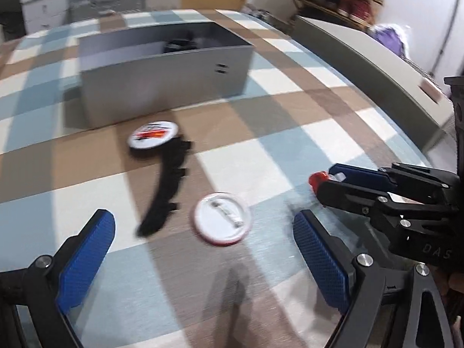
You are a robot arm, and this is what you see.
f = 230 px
The actual distance between the white pin badge located at (222, 223) and the black toothed hair clip located at (167, 186) is close to 1.9 inches.
For the white pin badge located at (222, 223), the width is 1.6 inches.
Of the black toothed hair clip located at (167, 186) and the open silver box located at (165, 84), the camera is farther from the open silver box.
